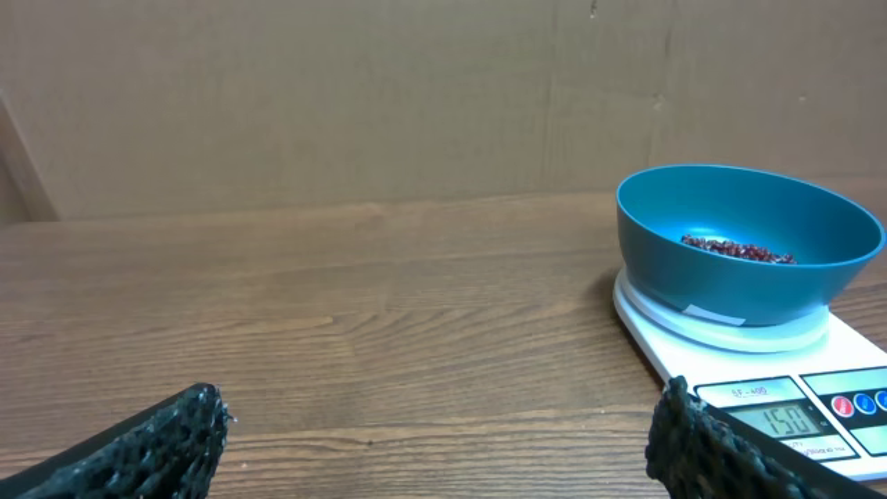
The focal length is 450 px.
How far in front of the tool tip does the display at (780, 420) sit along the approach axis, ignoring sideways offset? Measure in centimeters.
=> 12.5 cm
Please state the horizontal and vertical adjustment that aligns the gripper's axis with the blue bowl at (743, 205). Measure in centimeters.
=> right 26.1 cm / down 6.5 cm
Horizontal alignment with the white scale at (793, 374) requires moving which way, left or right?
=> right
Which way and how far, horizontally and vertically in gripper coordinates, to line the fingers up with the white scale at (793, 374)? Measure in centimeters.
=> right 22.8 cm / down 12.9 cm
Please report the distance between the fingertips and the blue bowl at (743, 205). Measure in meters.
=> 0.402 m
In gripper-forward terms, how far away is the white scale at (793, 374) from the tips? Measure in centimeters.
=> 15.6 cm
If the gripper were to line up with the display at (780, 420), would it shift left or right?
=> right
